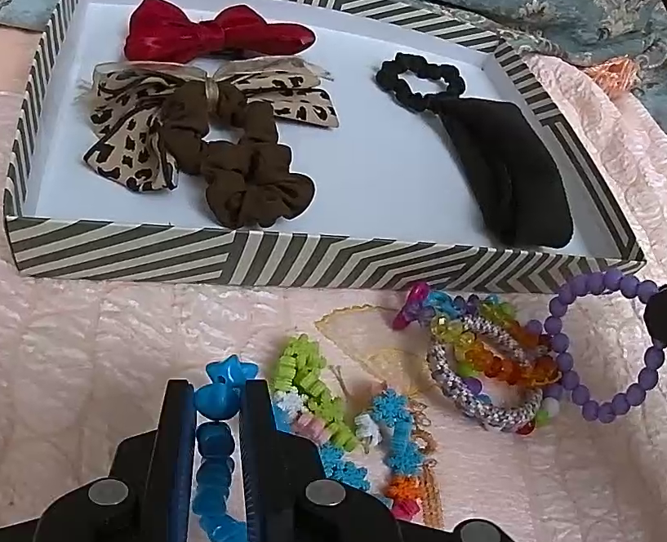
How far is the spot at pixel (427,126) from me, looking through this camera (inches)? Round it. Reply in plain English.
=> Approximately 12 inches.
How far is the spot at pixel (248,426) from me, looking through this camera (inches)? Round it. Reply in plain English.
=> Approximately 4 inches.
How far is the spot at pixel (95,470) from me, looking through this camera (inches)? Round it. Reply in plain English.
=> Approximately 5 inches.
